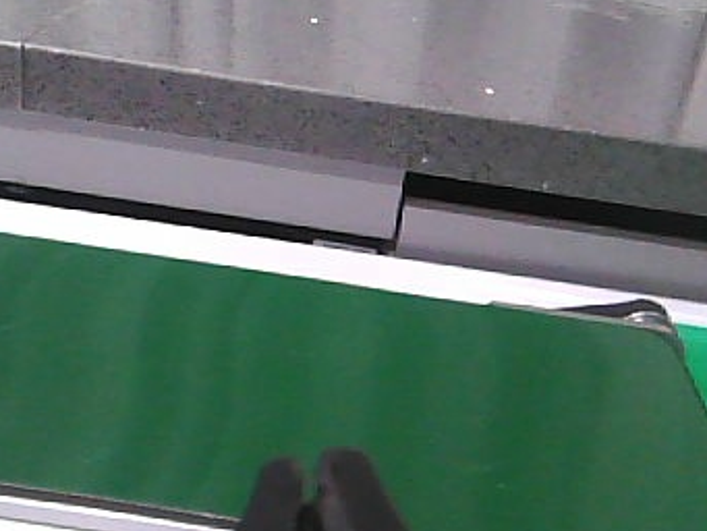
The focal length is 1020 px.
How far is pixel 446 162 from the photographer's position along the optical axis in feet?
1.895

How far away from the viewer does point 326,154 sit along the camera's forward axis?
0.579m

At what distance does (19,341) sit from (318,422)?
10.6cm

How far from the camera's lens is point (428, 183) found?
0.603 meters

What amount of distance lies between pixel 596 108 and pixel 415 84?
0.351ft

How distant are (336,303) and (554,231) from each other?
0.248 metres

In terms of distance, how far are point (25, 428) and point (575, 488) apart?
0.551 ft

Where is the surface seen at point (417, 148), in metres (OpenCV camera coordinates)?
(0.036, -0.066, 0.574)

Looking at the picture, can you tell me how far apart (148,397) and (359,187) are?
294mm

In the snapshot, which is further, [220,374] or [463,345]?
[463,345]

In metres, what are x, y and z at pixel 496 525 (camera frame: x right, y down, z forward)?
(0.041, 0.075, 0.296)

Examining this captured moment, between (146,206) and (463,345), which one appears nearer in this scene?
(463,345)

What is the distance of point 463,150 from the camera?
1.884 feet

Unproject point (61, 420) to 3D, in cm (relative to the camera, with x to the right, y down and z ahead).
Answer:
(-8.9, 4.7, 30.8)

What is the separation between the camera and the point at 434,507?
0.983 feet

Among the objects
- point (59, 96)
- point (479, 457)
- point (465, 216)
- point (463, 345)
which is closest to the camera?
point (479, 457)

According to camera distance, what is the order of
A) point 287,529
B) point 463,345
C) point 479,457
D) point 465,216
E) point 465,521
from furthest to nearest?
1. point 465,216
2. point 463,345
3. point 479,457
4. point 465,521
5. point 287,529

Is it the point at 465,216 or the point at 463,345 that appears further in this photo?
the point at 465,216

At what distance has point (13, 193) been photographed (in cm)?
60.6

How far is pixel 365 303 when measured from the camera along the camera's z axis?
1.320ft

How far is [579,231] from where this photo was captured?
2.000ft

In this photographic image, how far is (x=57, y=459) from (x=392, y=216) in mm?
344

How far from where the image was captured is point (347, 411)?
33.6cm
